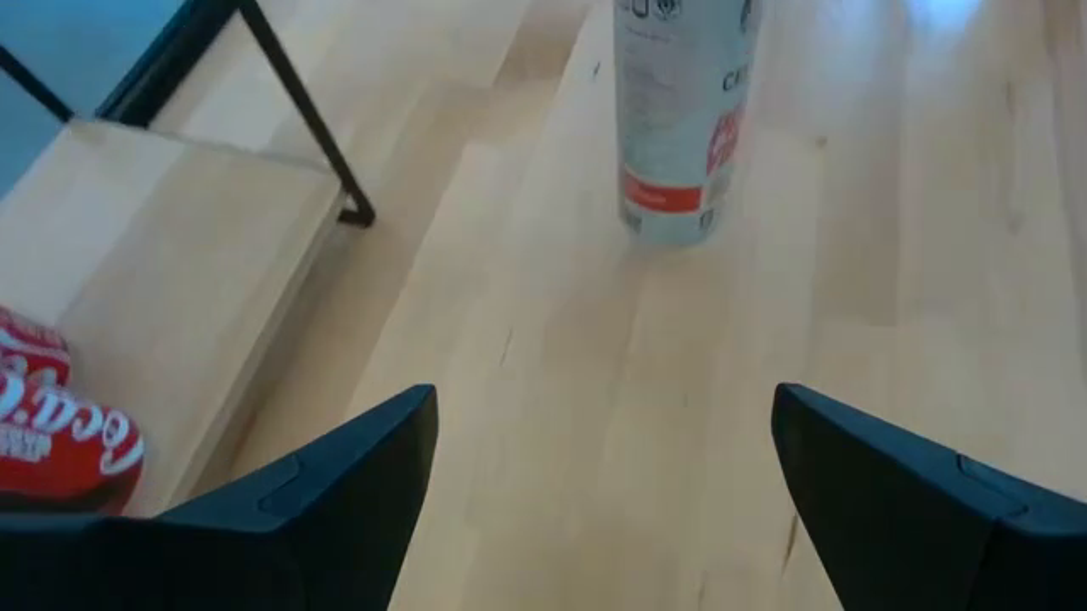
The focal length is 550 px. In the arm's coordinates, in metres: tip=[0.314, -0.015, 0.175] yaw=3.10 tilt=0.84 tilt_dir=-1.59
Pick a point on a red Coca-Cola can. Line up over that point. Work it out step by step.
Red Coca-Cola can: at (36, 355)
Where the gripper would land: (582, 525)
Error right in the picture ≈ -0.251 m
Error up in the picture ≈ 0.066 m
Picture right, in the arm's axes = (cos(yaw), sin(yaw)) = (cos(3.10), sin(3.10)) = (-0.999, 0.042)
Picture up, in the arm's axes = (-sin(yaw), cos(yaw)) = (-0.042, -0.999)
Move = error right × picture right + error up × picture up = -0.251 × (-0.999, 0.042) + 0.066 × (-0.042, -0.999) = (0.248, -0.076) m
Target = tip + move = (0.314, -0.015) + (0.248, -0.076) = (0.562, -0.091) m
Length of the move = √(0.248² + (-0.076)²) = 0.259 m
Lined up before moving (within 0.02 m)? 0.259 ≥ 0.02, so no
